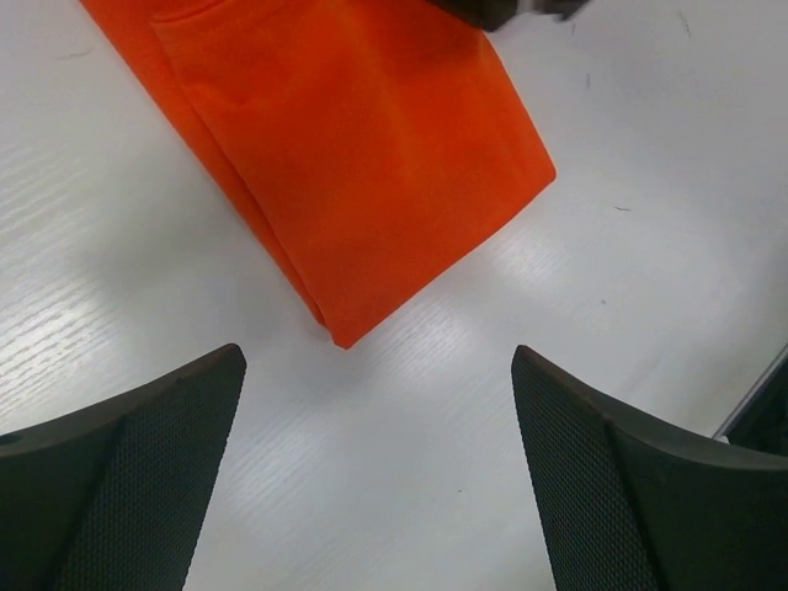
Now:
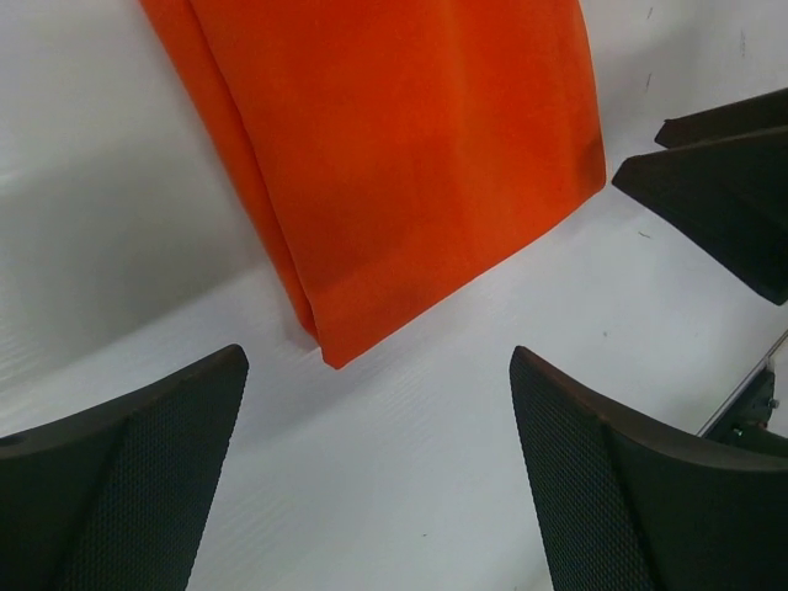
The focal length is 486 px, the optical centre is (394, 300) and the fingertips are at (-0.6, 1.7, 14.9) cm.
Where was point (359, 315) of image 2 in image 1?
[355, 305]
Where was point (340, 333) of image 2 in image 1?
[344, 319]
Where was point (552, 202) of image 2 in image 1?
[505, 198]
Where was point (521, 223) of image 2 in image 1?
[480, 220]
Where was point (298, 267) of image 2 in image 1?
[301, 274]
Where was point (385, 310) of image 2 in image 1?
[376, 299]
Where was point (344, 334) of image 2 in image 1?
[348, 320]
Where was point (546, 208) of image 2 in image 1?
[501, 203]
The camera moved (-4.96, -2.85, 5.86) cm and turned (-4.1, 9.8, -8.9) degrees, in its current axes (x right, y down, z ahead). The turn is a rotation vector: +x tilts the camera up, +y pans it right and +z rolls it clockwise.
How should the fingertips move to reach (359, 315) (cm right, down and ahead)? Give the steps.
In image 1: (355, 305)
Lens distortion: small
Without the rotation = (355, 305) rotated by (4.1, -9.8, 8.9) degrees = (272, 257)
Disparity in x = 272 − 359 = -87 px
Pixels from centre = 272 − 394 = -122 px
Depth = (focal length × move right − pixels from centre × move ahead) / disparity = (486 × (-4.96) − (-122) × 5.86) / (-87) = (-2410.56 − (-714.92)) / (-87) = -1695.64 / (-87) = 19.5 cm
Right of the camera = (x − centre x) × depth / focal length = (359 − 394) × 19.5 / 486 = -1.4 cm
Down from the camera = (y − centre y) × depth / focal length = (315 − 300) × 19.5 / 486 = 0.6 cm
From the fingertips = (right, down, depth) − fingertips = (-1.4, 0.6, 19.5) − (-0.6, 1.7, 14.9) = (-0.8, -1.1, 4.6) cm
Would the fingertips close on that exact spot? no
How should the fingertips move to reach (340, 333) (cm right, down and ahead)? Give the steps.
In image 1: (344, 319)
Lens distortion: small
Without the rotation = (344, 319) rotated by (4.1, -9.8, 8.9) degrees = (258, 269)
Disparity in x = 258 − 340 = -82 px
Pixels from centre = 258 − 394 = -136 px
Depth = (focal length × move right − pixels from centre × move ahead) / disparity = (486 × (-4.96) − (-136) × 5.86) / (-82) = (-2410.56 − (-796.96)) / (-82) = -1613.6 / (-82) = 19.7 cm
Right of the camera = (x − centre x) × depth / focal length = (340 − 394) × 19.7 / 486 = -2.2 cm
Down from the camera = (y − centre y) × depth / focal length = (333 − 300) × 19.7 / 486 = 1.3 cm
From the fingertips = (right, down, depth) − fingertips = (-2.2, 1.3, 19.7) − (-0.6, 1.7, 14.9) = (-1.6, -0.4, 4.8) cm
Would the fingertips close on that exact spot? no
